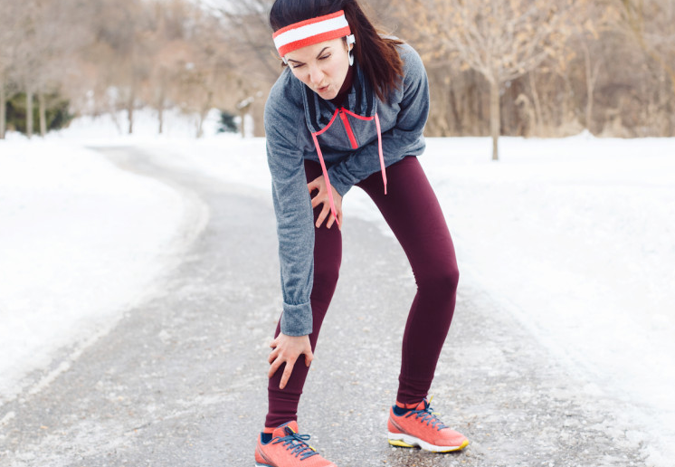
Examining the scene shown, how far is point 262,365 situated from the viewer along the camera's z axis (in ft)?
14.1

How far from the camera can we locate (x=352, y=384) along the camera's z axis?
3854 millimetres

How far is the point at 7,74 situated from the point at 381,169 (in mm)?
36279

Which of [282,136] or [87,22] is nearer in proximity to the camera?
[282,136]

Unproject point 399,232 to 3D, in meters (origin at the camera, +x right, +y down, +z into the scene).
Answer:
(0.24, -0.01, 2.84)

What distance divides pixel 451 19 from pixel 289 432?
51.7 feet

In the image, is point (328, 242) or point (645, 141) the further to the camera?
point (645, 141)

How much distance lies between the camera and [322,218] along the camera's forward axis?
108 inches

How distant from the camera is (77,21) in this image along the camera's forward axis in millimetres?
46647

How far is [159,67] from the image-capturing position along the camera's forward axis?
57.4 meters

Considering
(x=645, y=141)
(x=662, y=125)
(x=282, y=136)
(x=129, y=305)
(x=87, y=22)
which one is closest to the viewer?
(x=282, y=136)

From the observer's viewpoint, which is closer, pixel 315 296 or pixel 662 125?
pixel 315 296

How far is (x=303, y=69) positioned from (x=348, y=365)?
86.9 inches

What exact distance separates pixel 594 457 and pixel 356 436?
0.97 m

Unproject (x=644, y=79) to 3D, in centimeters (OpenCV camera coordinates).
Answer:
(1010, -507, 2415)

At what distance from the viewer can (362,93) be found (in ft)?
8.41

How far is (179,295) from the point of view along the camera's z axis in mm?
6174

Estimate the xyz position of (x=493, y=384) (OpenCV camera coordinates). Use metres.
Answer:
(0.79, 0.76, 3.72)

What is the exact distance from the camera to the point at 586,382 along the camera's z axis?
3.64m

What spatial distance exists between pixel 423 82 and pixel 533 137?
23.9 meters

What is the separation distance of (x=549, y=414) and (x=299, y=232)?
1.51m

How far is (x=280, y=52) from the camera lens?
2.38 metres

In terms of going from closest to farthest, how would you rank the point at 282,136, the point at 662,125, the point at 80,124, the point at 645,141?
1. the point at 282,136
2. the point at 645,141
3. the point at 662,125
4. the point at 80,124
